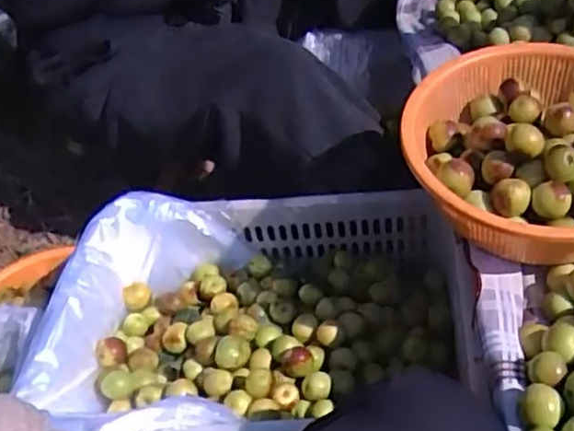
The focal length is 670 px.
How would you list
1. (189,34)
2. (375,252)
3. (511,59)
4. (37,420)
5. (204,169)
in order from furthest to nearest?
(204,169), (189,34), (375,252), (511,59), (37,420)

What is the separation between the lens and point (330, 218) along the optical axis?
92.1 cm

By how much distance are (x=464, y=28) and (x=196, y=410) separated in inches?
26.07

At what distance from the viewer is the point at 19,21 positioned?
1.191 metres

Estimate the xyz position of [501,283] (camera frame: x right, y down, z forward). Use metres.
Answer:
(0.199, 0.063, 0.604)

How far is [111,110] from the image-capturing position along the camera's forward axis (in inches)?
43.46

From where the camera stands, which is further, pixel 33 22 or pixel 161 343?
pixel 33 22

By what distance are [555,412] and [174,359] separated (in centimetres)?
51.7

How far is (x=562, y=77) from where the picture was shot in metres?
0.708

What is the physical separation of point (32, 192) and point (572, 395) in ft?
4.310

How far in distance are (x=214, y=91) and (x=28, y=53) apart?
1.271 ft

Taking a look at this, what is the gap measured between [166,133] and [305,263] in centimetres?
31.1

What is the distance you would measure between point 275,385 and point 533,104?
41.2 cm

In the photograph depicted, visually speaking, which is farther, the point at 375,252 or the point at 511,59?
the point at 375,252

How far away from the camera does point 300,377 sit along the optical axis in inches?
30.04

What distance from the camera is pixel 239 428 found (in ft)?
2.224

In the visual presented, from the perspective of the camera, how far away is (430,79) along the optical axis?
2.185ft

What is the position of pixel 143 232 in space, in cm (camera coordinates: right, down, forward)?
(-19.3, 2.3, 96.3)

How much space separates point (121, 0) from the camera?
1.106 meters

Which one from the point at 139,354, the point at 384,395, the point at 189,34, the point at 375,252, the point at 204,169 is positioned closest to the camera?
the point at 384,395

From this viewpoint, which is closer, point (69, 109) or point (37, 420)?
point (37, 420)

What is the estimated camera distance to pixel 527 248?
585mm

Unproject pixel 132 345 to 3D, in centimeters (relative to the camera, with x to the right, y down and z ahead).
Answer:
(-18.9, 16.3, 89.0)
